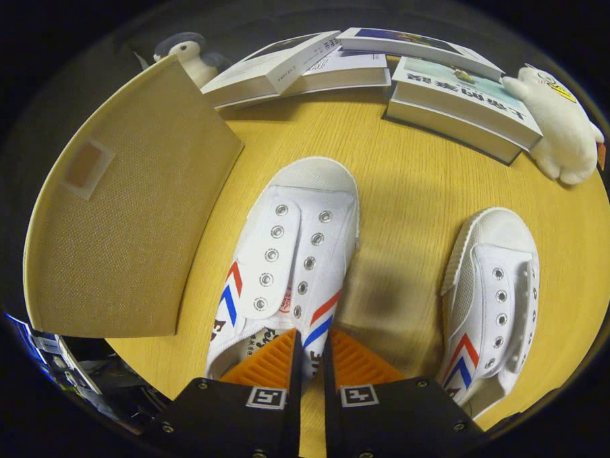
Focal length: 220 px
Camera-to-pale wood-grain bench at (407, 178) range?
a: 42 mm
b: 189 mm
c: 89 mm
b
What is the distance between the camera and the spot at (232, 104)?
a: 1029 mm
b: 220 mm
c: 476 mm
b
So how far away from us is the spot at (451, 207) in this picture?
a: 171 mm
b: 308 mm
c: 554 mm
a
